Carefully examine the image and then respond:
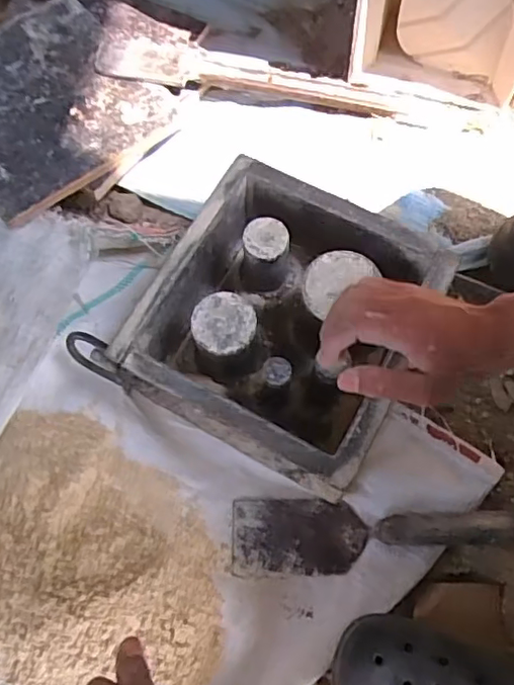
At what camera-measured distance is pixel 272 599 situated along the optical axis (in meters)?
0.556

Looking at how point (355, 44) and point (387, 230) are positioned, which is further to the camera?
point (355, 44)

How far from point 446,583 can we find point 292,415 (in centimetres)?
20.9

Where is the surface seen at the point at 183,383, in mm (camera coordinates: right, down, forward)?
(-62, 35, 511)

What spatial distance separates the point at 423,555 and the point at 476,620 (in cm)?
6.8

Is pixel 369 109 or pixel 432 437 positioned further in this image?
pixel 369 109

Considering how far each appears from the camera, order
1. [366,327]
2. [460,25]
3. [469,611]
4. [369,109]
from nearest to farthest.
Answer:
[366,327]
[469,611]
[460,25]
[369,109]

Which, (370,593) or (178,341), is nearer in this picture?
(370,593)

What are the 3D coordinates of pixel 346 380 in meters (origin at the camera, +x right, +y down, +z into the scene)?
(0.063, 0.027, 0.412)

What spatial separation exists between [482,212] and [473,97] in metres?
0.151

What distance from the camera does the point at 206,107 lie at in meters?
0.727

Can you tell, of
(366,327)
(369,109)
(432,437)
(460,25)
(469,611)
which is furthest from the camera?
(369,109)

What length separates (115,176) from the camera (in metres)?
0.682

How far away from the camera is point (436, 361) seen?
398 mm

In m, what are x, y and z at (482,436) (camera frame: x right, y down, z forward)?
(0.230, 0.096, 0.599)

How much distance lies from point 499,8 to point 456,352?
0.435m

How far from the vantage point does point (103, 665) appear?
506 mm

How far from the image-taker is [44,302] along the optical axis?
639mm

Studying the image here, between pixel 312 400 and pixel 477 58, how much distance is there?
448 mm

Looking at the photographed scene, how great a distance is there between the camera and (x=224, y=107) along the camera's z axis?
728 mm

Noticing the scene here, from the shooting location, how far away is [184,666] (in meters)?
0.518

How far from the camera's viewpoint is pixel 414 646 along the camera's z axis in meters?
0.457

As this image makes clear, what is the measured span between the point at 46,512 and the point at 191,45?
0.579 m
